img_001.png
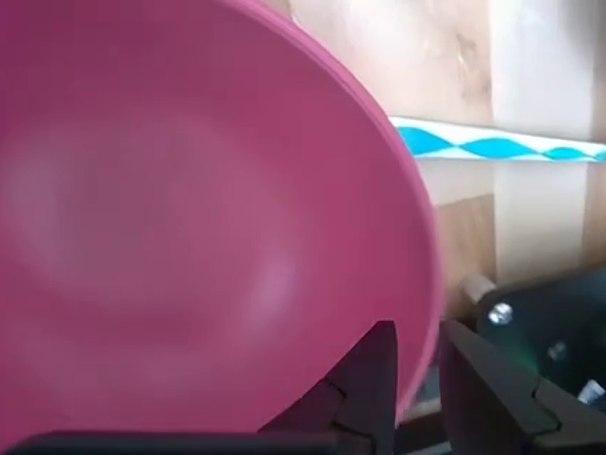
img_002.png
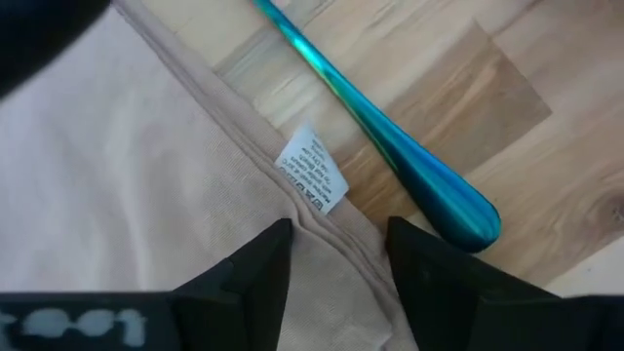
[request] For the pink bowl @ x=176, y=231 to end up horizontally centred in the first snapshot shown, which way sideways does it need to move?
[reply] right
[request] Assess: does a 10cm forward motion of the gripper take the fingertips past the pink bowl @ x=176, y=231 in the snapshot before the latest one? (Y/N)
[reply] Y
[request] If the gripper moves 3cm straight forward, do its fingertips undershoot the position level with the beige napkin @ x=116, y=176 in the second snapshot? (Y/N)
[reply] N
